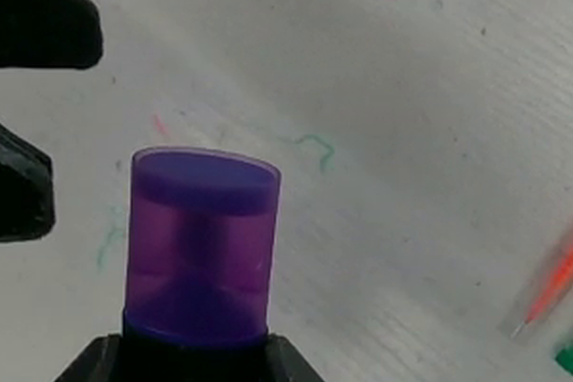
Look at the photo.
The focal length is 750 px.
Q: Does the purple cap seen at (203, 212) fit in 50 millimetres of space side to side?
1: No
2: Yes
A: 2: Yes
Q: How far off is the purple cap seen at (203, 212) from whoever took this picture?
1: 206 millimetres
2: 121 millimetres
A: 2: 121 millimetres
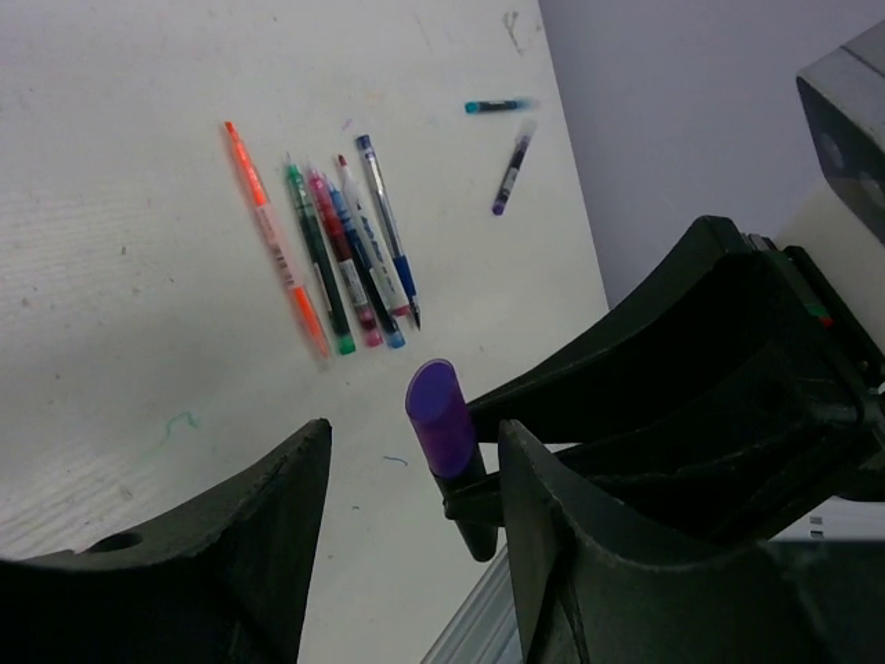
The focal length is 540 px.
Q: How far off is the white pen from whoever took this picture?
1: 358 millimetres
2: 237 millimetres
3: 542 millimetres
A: 1: 358 millimetres
